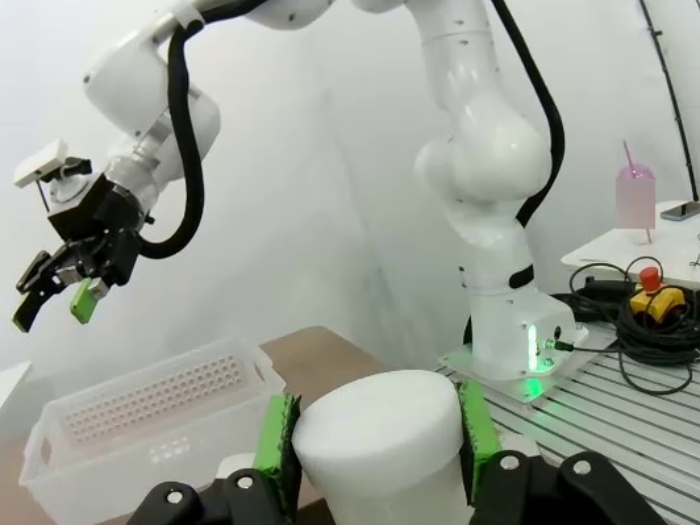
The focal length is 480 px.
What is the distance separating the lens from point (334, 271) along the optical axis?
1461mm

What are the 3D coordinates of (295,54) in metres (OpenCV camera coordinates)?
(-0.167, -0.638, 1.364)

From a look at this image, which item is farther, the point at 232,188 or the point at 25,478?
the point at 232,188

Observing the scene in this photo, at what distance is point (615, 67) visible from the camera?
183.9 centimetres

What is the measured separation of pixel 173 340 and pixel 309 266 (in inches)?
18.10

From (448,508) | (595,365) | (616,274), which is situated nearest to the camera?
(448,508)

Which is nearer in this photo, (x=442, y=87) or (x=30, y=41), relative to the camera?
(x=442, y=87)

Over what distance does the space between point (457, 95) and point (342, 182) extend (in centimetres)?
84.3

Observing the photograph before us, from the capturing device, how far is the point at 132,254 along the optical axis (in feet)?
1.445

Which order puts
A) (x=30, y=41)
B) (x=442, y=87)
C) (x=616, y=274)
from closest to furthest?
(x=442, y=87) < (x=616, y=274) < (x=30, y=41)

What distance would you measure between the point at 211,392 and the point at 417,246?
1.049m

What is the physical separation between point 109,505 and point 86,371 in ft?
3.223

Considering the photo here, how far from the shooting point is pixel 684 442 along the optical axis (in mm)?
448

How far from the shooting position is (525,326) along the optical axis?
0.692 m

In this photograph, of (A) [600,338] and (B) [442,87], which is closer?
(B) [442,87]

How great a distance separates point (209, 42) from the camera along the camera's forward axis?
127.2 cm

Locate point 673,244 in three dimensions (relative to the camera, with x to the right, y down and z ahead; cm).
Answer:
(73.0, -4.8, 90.7)

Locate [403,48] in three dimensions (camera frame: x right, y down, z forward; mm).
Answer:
(175, -713, 1470)

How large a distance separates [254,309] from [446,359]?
0.709m

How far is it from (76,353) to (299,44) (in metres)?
1.130

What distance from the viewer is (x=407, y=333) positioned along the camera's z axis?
1571mm

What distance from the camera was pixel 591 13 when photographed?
1787 millimetres

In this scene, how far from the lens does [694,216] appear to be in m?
1.040
